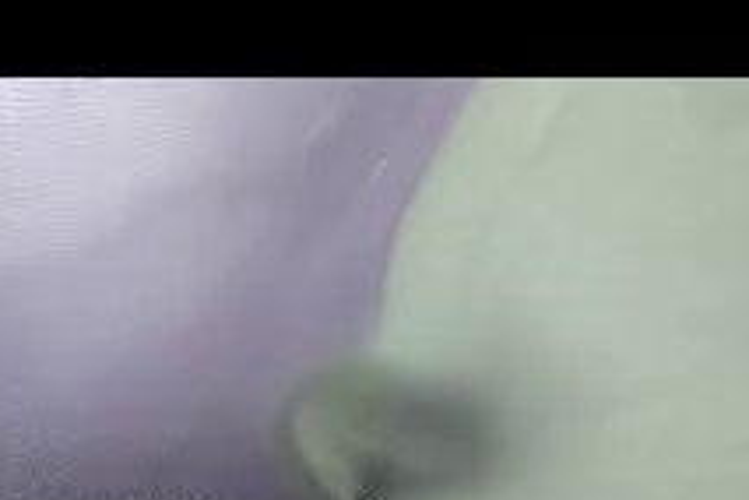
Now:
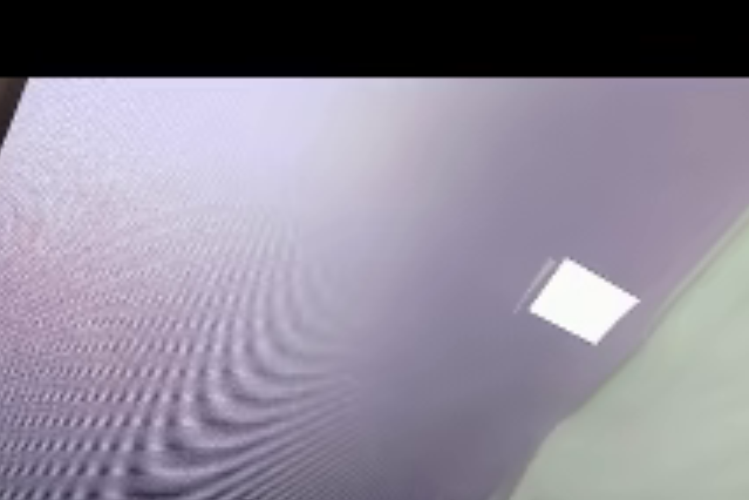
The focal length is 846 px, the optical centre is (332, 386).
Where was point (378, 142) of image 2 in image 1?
out of view
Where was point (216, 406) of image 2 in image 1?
out of view
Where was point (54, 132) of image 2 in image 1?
out of view
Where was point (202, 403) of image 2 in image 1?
out of view
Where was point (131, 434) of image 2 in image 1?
out of view
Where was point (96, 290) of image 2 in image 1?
out of view
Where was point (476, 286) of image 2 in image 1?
out of view
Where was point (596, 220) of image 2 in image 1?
out of view
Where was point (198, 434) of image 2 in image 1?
out of view
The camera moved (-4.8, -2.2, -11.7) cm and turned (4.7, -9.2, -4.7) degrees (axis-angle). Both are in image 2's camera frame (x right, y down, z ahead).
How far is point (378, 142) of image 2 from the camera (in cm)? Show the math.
Match in image 1: out of view, so can't triangulate
Depth by eye ≈ 19.4 cm
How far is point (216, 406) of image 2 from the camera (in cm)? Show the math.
Match in image 1: out of view, so can't triangulate
Depth by eye ≈ 22.0 cm
